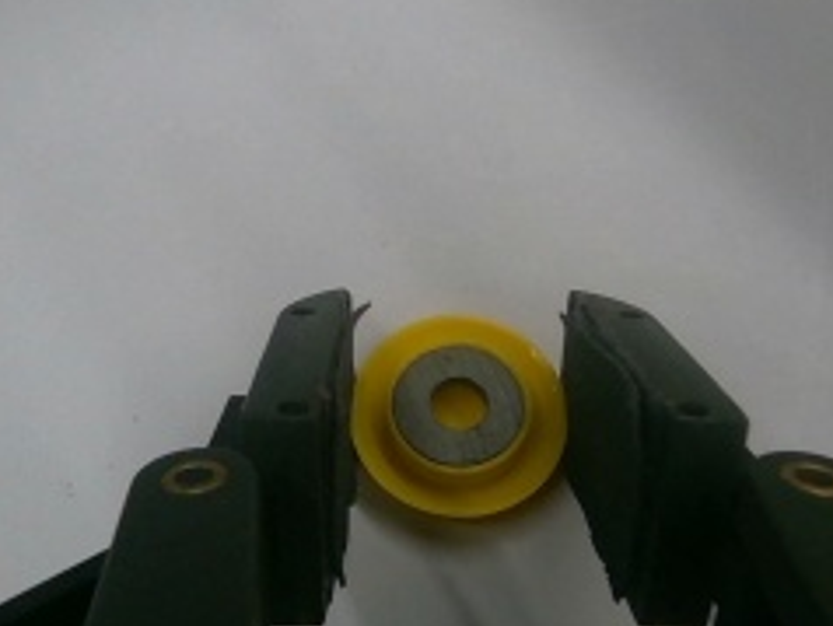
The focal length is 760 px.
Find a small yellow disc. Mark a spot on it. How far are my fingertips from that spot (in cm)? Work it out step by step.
Where the fingertips would meet: at (457, 397), depth: about 11.2 cm
Small yellow disc: at (456, 484), depth: about 9.6 cm
Forward = object depth - fingertip depth = 9.6 - 11.2 = -1.6 cm
Right of the fingertips: about -0.1 cm
Down from the fingertips: about 1.0 cm
Total distance = sqrt(forward^2 + right^2 + down^2) = sqrt((-1.6)^2 + (-0.1)^2 + 1.0^2) = 1.9 cm
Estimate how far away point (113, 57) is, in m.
0.143
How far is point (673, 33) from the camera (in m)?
0.143
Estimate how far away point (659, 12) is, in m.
0.146
